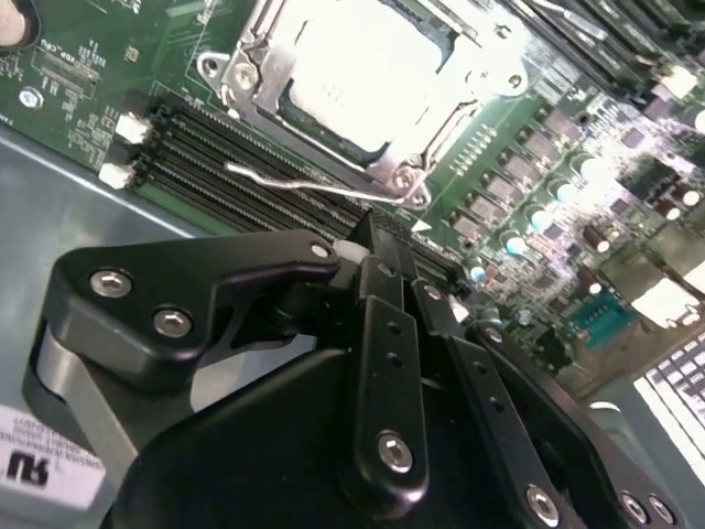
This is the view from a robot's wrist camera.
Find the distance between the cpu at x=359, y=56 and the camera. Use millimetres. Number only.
147
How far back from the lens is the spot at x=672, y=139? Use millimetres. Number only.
169
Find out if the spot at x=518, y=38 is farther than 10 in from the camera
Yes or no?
no
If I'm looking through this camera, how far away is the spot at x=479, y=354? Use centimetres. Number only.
10.1
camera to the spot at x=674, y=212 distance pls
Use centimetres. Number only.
17.3
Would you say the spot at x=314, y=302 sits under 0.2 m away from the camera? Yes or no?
yes
